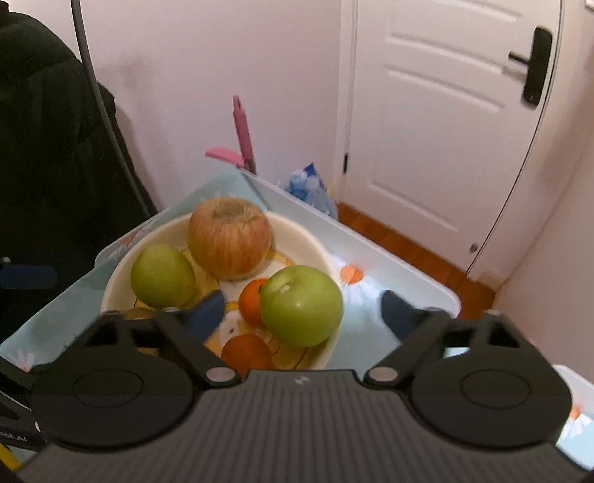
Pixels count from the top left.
Find the real distance, not the image one, between the spot at pixel [277, 174] and the spot at pixel [94, 127].
Approximately 780 mm.
Depth reading at the spot at pixel [94, 127]?
Approximately 395 mm.
Estimate the extra distance from the camera to the spot at pixel [277, 174] compared with the spot at pixel [157, 138].
Approximately 467 mm.
I'd like the distance from the camera to the spot at pixel [472, 26].
Approximately 586 mm.
What distance separates the spot at pixel [322, 40] from the camera?
Approximately 884 mm.
Estimate the extra distance from the camera to the spot at pixel [385, 129] compared with the spot at pixel [520, 147].
Approximately 382 mm.
